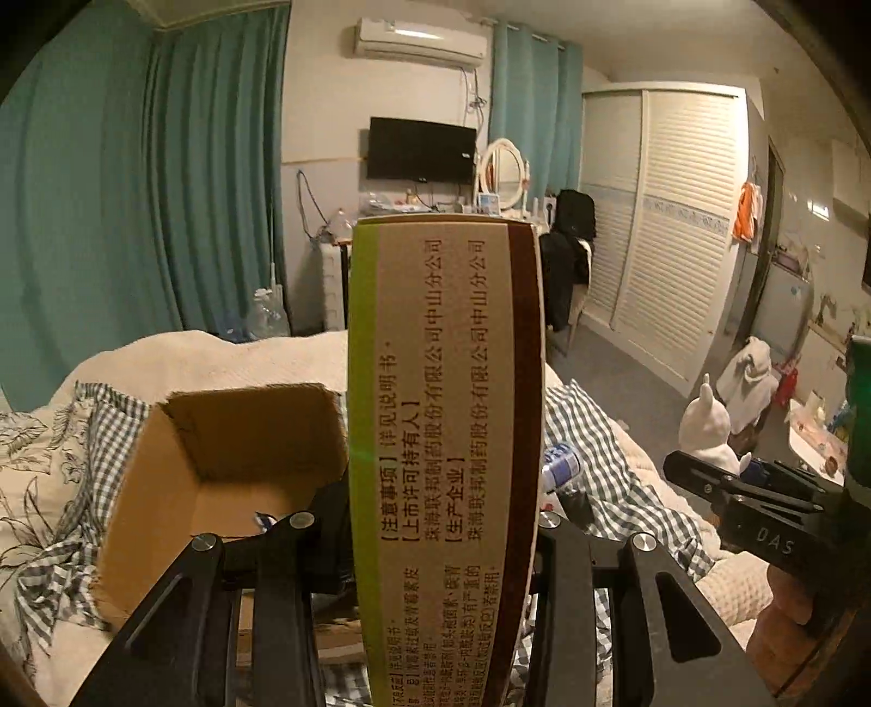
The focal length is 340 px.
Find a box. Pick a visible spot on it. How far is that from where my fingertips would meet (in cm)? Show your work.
Where the fingertips would meet: pixel (421, 460), depth ~ 13.1 cm
Box: pixel (446, 345), depth ~ 6.1 cm
Forward = object depth - fingertip depth = 6.1 - 13.1 = -7.0 cm
Right of the fingertips ~ 0.5 cm
Down from the fingertips ~ -4.0 cm
Distance = sqrt(forward**2 + right**2 + down**2) = sqrt((-7.0)**2 + 0.5**2 + (-4.0)**2) = 8.1 cm
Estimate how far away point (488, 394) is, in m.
0.061
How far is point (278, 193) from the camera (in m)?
1.745
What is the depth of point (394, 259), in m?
0.062
